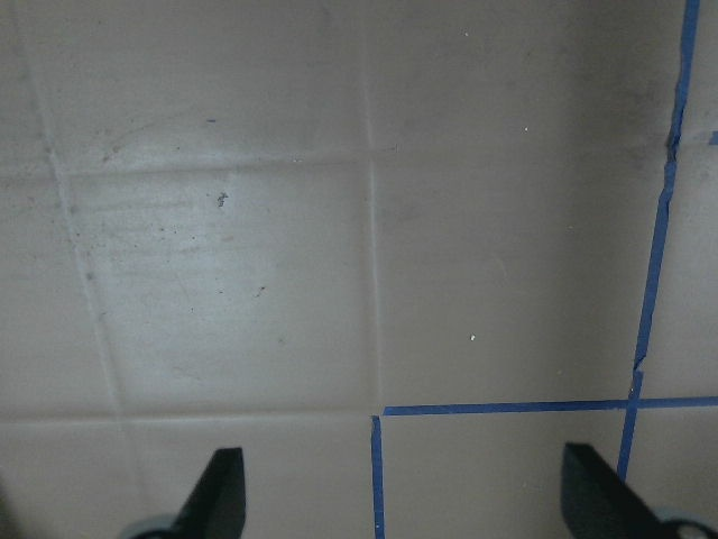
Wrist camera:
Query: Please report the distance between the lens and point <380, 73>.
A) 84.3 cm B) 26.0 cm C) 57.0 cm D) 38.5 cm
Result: D
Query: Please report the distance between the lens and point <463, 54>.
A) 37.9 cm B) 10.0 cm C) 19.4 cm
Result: A
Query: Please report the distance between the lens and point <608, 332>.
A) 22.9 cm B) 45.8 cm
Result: B
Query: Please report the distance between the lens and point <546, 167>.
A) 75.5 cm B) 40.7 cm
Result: B
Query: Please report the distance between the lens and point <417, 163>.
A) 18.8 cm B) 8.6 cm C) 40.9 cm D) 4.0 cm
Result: C
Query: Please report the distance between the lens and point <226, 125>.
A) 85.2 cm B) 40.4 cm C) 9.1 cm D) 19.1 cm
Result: B
